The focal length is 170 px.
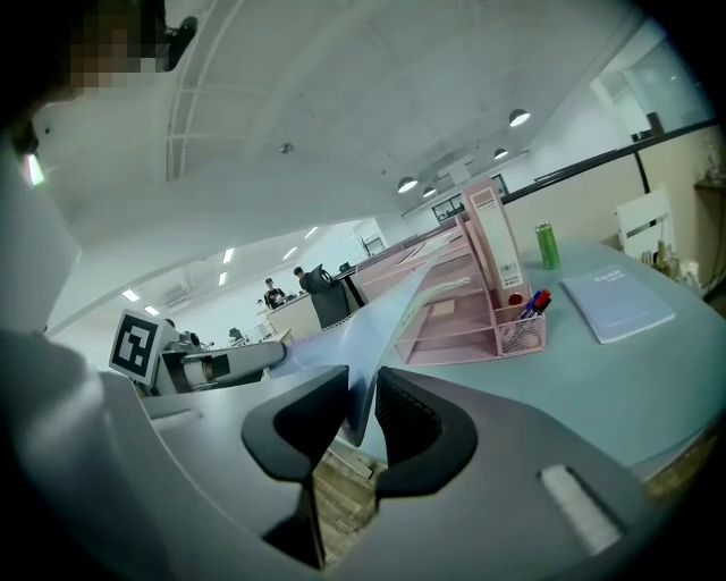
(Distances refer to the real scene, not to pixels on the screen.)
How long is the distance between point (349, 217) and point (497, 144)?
5.530 m

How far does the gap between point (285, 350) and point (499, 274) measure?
1.228 ft

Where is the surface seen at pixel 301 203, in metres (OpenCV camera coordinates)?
(-1.274, -1.600, 3.156)

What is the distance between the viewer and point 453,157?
479.4cm

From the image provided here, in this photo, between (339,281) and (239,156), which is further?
(239,156)

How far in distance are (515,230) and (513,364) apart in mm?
634

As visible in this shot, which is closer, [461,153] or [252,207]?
[252,207]

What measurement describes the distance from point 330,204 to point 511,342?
4137 millimetres

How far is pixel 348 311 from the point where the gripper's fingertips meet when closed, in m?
0.940

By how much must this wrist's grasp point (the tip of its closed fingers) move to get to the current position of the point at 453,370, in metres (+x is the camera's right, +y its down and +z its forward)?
(0.195, 0.133, 0.210)

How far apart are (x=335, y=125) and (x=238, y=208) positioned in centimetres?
227.1

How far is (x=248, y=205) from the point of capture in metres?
2.377

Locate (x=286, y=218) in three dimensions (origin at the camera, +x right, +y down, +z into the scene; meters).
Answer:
(-1.455, -1.207, 2.925)

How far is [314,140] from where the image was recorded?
2616 mm

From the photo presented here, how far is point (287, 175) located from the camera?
286.3cm

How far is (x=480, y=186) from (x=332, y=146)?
12.872 ft

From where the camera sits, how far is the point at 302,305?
1.617 m

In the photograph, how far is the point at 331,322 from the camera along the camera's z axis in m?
1.176

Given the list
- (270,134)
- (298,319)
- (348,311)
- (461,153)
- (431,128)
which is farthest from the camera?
(461,153)

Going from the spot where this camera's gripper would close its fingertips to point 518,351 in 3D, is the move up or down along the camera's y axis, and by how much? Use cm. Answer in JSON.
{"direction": "down", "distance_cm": 7.7}

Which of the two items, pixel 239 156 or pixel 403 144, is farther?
pixel 403 144

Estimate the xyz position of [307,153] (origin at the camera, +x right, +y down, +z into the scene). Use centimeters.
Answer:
(-113.4, -259.8, 286.9)

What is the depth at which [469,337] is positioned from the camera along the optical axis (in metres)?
0.376

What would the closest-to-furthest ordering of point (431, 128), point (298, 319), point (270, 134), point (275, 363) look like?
point (275, 363), point (298, 319), point (270, 134), point (431, 128)

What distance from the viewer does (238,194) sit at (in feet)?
7.323

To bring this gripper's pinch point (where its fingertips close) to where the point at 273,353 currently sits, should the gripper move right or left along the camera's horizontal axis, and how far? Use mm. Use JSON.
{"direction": "left", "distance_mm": 84}

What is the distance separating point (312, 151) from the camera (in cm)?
286.6
